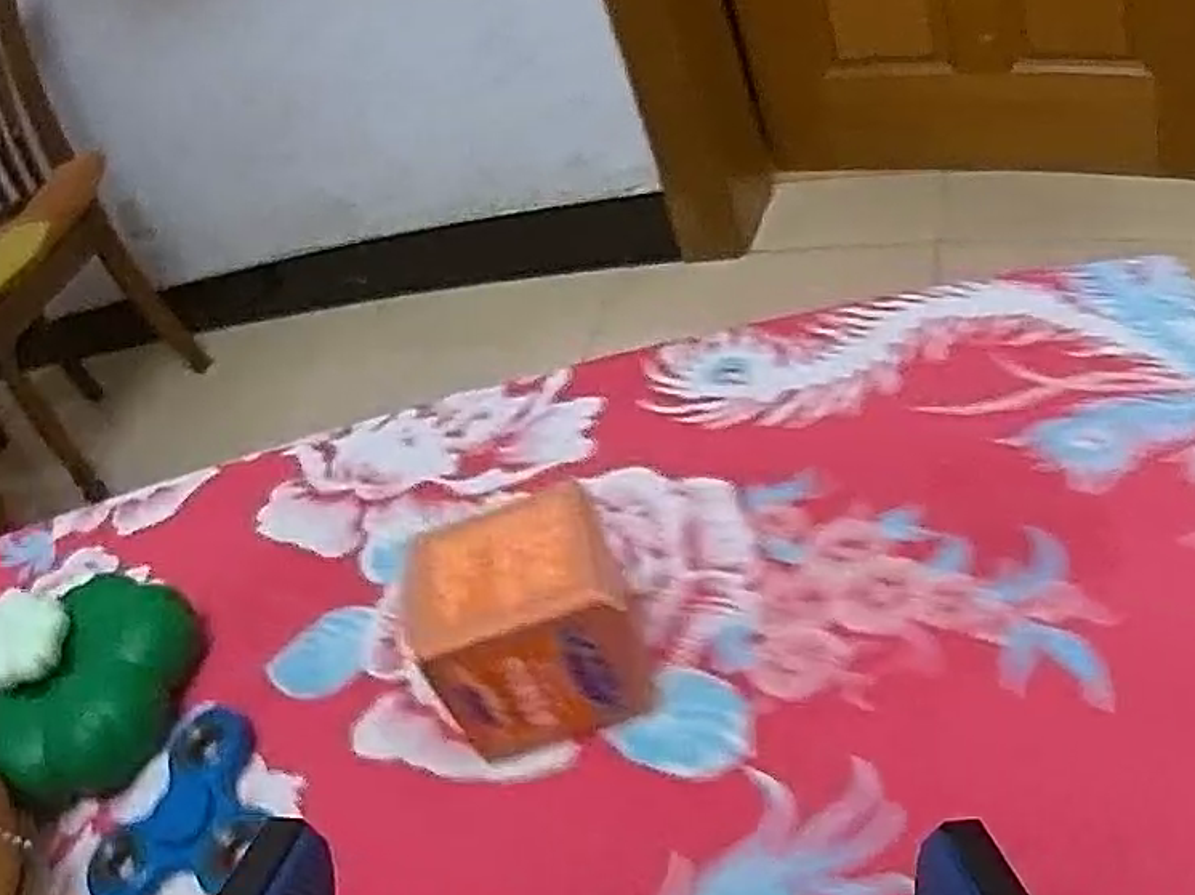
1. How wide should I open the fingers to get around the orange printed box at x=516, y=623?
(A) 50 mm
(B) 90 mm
(A)
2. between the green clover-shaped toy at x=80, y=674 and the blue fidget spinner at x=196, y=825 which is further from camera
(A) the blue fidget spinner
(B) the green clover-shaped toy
(B)
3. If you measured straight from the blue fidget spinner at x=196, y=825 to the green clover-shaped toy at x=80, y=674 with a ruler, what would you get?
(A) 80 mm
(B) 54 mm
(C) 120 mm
(A)
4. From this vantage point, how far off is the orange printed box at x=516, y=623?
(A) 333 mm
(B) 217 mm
(B)
